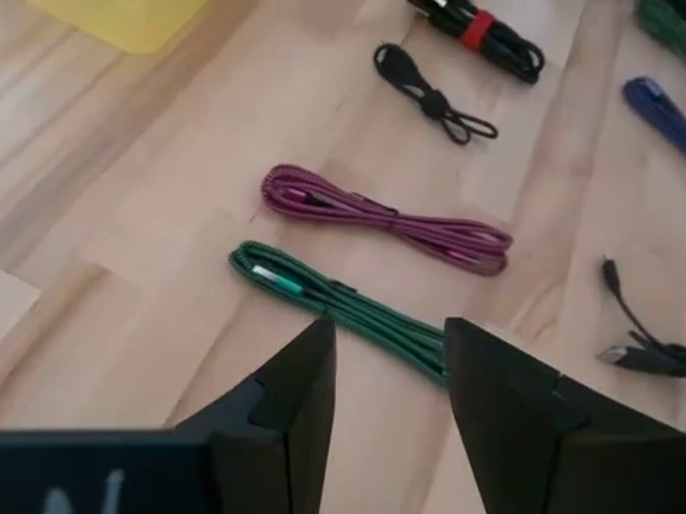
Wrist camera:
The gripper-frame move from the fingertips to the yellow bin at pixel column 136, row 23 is 6 in left, 4 in up and 11 in forward.
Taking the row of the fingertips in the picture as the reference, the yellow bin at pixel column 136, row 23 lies above it.
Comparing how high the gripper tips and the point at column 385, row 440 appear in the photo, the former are higher.
